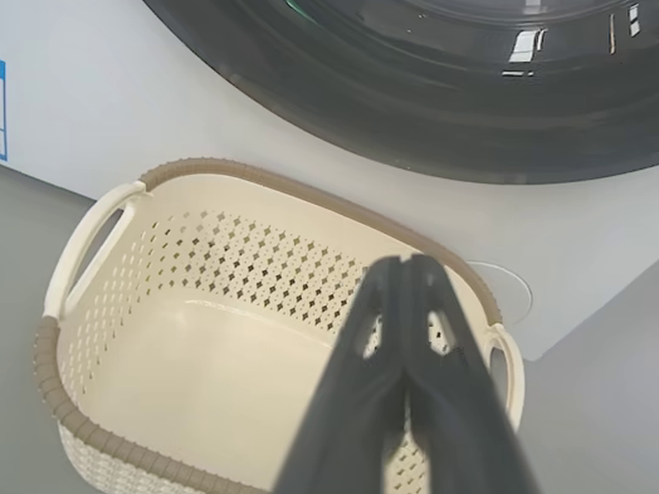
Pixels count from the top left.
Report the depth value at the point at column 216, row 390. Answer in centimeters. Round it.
52 centimeters from the camera.
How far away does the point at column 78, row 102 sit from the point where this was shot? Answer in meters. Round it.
0.48 meters.
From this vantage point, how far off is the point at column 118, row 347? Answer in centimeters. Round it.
Estimated at 50 centimeters.
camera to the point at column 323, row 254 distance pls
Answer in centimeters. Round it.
Approximately 52 centimeters.
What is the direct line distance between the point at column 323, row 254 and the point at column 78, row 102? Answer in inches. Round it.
It comes to 9 inches.
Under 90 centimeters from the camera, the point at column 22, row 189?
Yes.
